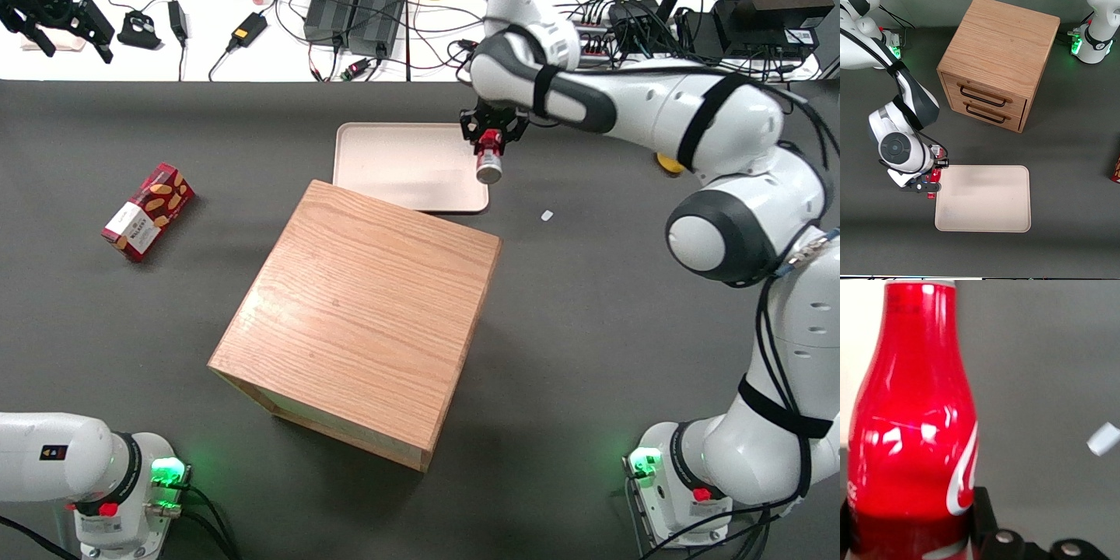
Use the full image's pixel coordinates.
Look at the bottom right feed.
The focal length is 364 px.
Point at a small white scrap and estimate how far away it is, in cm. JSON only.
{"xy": [1105, 438], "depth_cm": 33.0}
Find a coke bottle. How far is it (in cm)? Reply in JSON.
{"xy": [912, 438], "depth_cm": 11.6}
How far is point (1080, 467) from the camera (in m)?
0.338
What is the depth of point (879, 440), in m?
0.118
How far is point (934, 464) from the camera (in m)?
0.117
